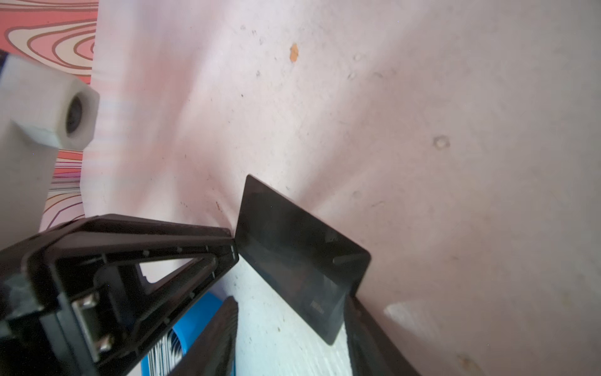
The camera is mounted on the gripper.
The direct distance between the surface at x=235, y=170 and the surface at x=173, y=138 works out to 100 mm.
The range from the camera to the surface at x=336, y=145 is 94 mm.
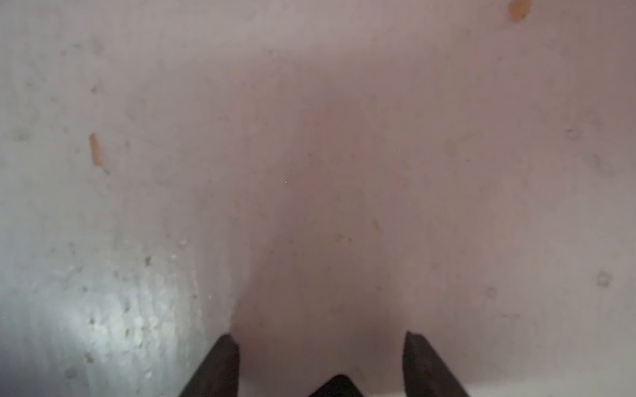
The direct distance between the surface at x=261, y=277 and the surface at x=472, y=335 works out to 62 mm.
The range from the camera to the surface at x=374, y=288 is 103 mm.
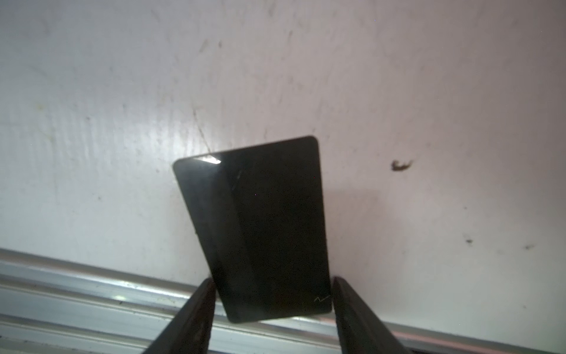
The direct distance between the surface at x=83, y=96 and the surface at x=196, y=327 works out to 83 mm.
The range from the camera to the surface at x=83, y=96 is 65 mm.
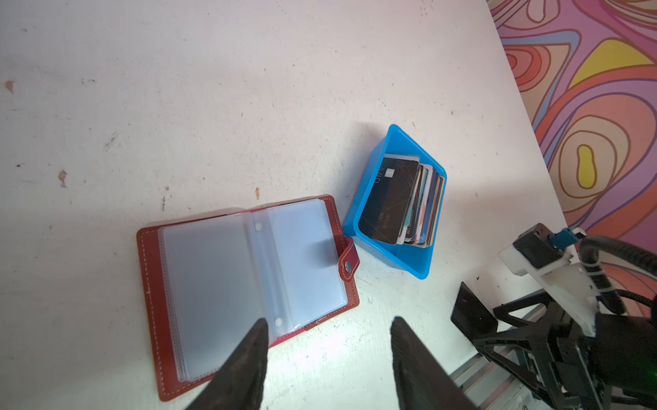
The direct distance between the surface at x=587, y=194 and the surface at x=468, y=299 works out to 490 mm.
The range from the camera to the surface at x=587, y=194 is 528 mm.
